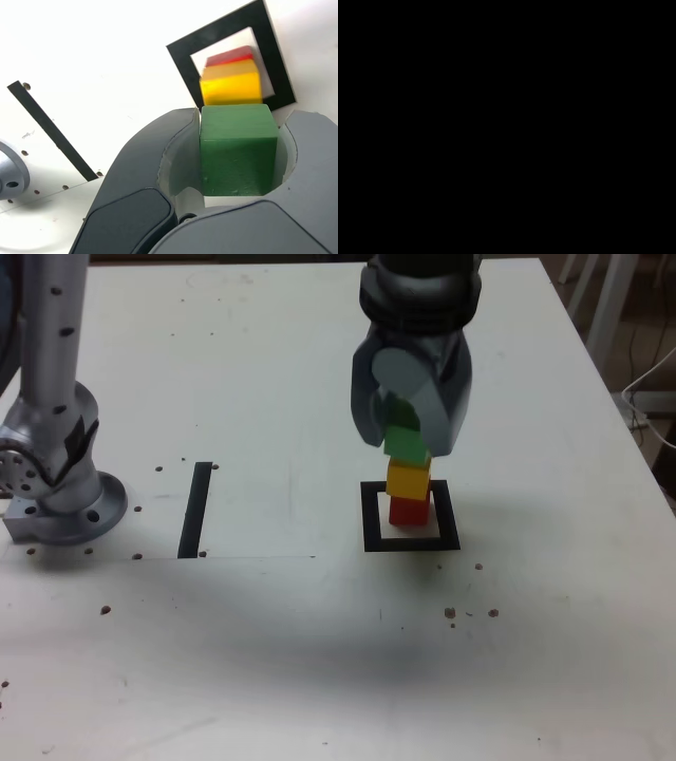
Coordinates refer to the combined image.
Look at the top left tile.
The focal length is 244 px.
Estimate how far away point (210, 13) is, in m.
0.219
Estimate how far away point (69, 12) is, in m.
0.231
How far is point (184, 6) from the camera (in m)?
0.218
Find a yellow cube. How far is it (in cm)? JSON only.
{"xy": [230, 88], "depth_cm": 16.8}
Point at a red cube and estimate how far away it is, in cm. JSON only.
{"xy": [228, 56], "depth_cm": 21.5}
